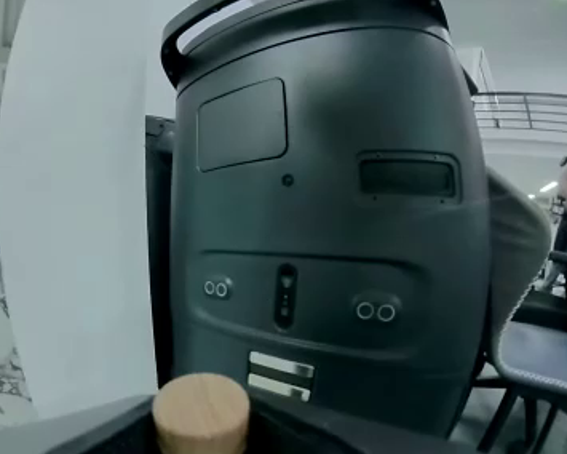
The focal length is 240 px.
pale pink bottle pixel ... Not in this picture.
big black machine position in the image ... [333, 178]
